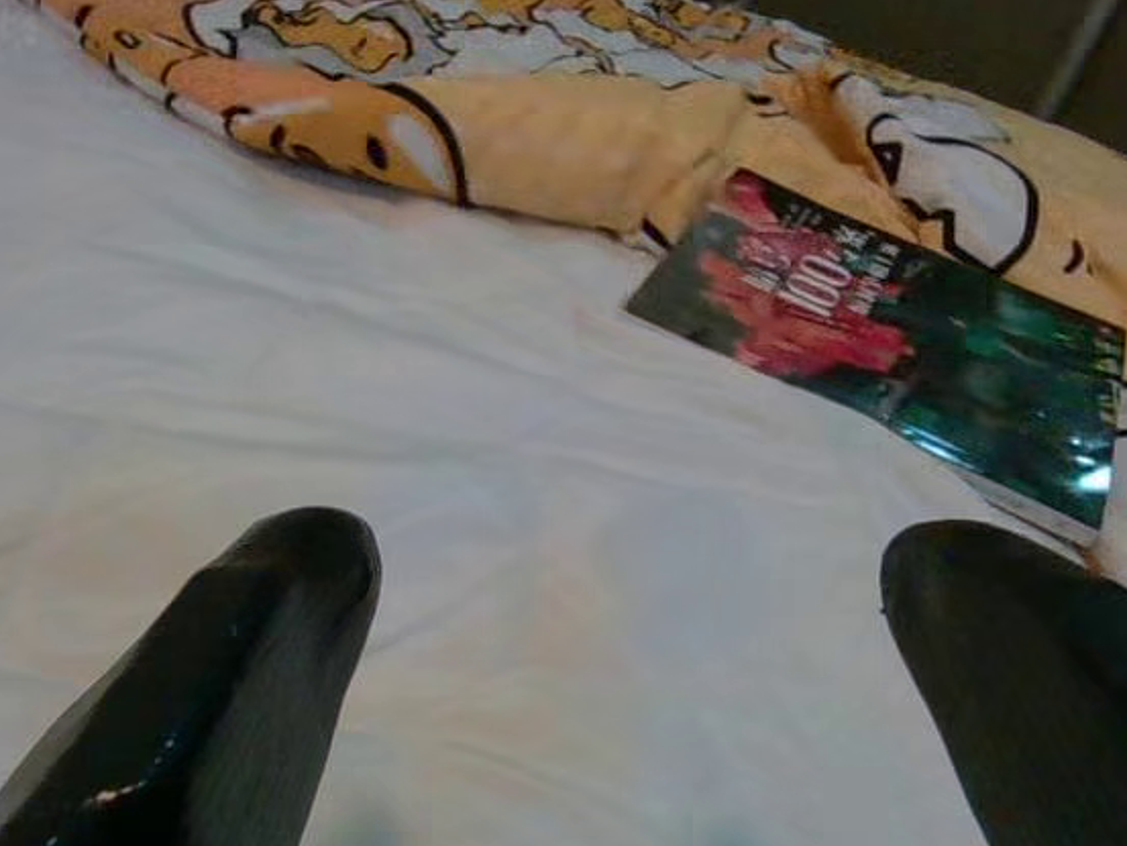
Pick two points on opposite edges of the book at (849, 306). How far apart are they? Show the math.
Real span: about 20.1 cm
Endpoints: (694, 225), (1113, 445)
Apparent span = sqrt((1113 - 694)^2 + (445 - 225)^2) = 473 px
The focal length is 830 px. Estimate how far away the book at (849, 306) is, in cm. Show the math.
Depth = focal length * real span / apparent span = 830 * 20.1 / 473 = 35.3 cm
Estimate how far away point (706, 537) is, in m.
0.26
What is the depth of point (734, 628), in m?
0.23
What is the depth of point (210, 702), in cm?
6.2
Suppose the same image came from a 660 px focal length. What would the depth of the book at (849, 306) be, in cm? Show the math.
Depth = focal length * real span / apparent span = 660 * 20.1 / 473 = 28.0 cm
